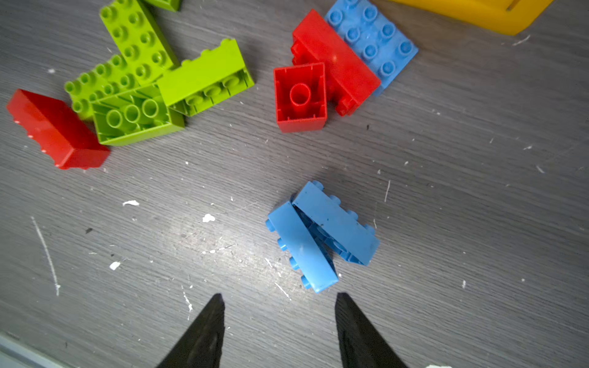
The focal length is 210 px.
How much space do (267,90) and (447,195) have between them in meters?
0.16

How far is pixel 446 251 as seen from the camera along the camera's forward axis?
0.16 metres

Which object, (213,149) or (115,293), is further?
(115,293)

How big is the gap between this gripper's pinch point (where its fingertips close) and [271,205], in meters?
0.09

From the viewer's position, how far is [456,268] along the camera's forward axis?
6.45 inches

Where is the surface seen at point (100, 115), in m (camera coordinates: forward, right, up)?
(0.166, -0.146, 0.053)

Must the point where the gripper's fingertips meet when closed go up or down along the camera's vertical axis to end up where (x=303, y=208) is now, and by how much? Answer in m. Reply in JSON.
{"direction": "up", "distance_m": 0.036}

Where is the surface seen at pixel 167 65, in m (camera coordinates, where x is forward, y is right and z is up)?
(0.157, -0.087, 0.086)

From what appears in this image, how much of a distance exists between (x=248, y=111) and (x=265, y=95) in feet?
0.06

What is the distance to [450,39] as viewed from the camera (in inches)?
6.02

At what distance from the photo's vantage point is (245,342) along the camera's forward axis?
0.617 ft

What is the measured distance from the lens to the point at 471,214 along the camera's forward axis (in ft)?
0.53

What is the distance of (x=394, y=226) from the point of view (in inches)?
6.58

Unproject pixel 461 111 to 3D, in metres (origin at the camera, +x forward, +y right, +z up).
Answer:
(0.156, 0.135, 0.052)

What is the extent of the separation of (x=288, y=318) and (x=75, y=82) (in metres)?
0.26

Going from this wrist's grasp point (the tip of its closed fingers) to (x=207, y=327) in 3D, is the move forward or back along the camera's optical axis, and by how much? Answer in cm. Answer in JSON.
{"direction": "back", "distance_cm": 2.3}

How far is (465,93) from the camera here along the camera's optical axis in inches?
6.08

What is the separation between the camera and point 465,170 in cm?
15.8

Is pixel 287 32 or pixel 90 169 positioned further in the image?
pixel 90 169

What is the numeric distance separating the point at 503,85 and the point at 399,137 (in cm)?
7.9

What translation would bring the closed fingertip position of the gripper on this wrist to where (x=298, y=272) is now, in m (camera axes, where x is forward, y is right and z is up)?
(0.085, 0.015, -0.020)

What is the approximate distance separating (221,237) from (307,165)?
96mm

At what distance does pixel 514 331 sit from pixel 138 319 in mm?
325

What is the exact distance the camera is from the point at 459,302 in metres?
0.17

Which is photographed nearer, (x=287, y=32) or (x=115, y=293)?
(x=287, y=32)
